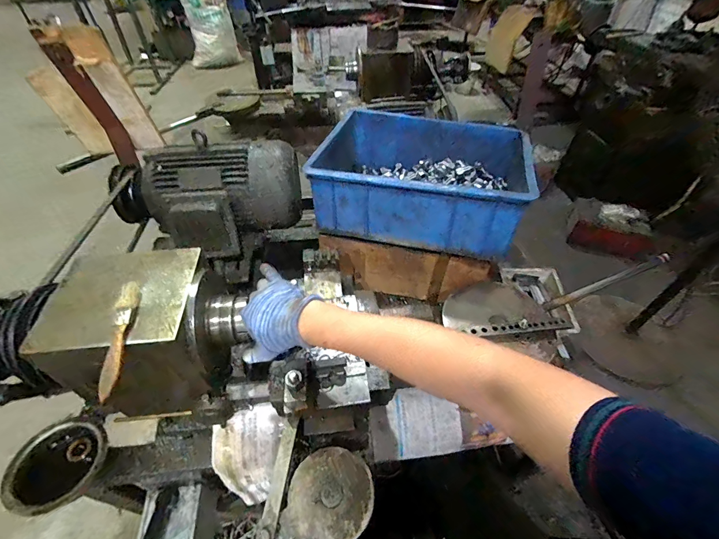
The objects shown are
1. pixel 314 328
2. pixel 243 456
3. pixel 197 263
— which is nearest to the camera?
pixel 314 328

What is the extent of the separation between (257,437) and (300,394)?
0.815 feet

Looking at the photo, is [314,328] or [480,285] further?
[480,285]

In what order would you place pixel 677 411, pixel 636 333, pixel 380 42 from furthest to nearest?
pixel 636 333 > pixel 677 411 > pixel 380 42

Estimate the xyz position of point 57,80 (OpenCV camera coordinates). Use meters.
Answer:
(-0.648, -0.406, 0.742)

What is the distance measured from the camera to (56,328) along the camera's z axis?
41.5 cm

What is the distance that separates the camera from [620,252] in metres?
2.049

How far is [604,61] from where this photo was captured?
6.815 feet

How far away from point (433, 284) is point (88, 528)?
132.9cm

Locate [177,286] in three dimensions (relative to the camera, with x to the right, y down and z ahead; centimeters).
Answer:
(-24.0, 2.2, 45.5)

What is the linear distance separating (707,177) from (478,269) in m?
1.674

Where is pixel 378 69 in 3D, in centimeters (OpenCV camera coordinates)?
(6.3, -67.7, 116.8)

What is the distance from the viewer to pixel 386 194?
60.8 centimetres

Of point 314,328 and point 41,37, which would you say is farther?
point 41,37

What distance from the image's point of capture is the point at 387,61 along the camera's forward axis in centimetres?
115.1

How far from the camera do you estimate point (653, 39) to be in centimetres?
169.2

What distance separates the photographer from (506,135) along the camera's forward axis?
2.506ft

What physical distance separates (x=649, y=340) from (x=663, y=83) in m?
1.144

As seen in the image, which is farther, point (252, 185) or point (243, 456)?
point (252, 185)

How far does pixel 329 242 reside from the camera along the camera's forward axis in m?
0.740

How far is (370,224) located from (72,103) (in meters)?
0.737

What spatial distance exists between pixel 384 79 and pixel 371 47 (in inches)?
5.19

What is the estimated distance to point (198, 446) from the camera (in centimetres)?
60.9
